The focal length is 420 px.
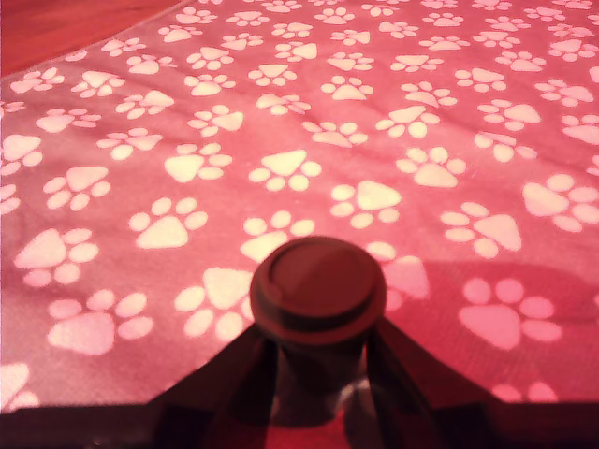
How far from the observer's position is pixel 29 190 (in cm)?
20.1

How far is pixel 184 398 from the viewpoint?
79 millimetres

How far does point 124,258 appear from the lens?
0.170 metres

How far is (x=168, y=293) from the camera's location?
157 millimetres

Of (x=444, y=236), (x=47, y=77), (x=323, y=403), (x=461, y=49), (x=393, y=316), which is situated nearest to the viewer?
(x=323, y=403)

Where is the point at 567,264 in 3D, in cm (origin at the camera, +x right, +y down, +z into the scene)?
(10.1, 1.4, 16.3)

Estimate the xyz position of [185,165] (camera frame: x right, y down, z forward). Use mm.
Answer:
(-59, -32, 213)

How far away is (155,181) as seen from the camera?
0.204m

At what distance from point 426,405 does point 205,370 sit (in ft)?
0.148

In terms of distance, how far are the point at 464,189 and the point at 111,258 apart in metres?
0.156

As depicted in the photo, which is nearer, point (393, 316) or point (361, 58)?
point (393, 316)

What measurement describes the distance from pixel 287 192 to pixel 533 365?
0.118 m

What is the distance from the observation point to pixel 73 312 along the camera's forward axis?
0.149 m

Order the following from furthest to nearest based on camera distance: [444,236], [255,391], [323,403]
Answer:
[444,236] > [323,403] > [255,391]

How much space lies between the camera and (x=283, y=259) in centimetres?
11.0

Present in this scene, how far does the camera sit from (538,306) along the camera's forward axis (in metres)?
0.149

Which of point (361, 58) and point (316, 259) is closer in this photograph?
point (316, 259)

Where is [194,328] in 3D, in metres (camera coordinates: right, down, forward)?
(-0.037, 0.035, 0.146)

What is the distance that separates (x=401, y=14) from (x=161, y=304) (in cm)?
32.3

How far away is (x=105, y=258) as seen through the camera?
17.0cm

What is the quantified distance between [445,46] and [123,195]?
24.9cm

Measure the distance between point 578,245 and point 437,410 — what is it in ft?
0.436

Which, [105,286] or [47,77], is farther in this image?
[47,77]
